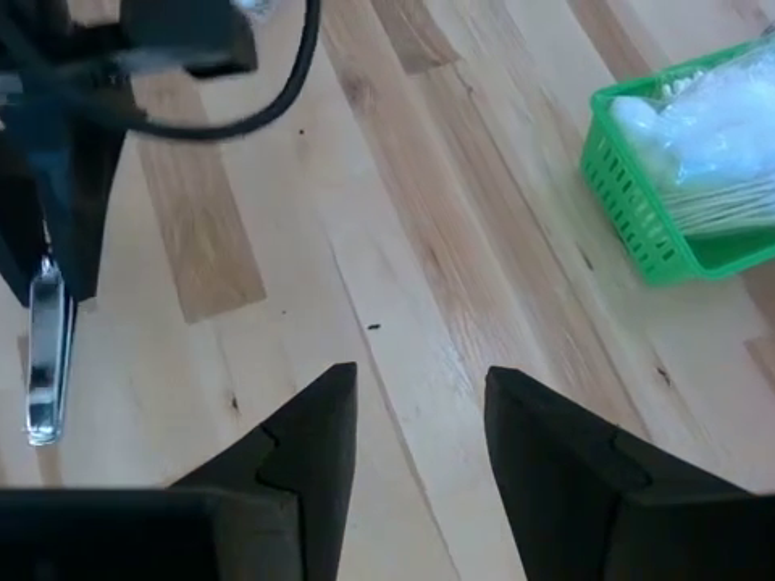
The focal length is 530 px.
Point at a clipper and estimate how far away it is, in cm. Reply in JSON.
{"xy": [46, 355], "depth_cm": 18.7}
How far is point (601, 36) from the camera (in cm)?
36.2
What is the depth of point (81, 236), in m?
0.194
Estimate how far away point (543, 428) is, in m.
0.076
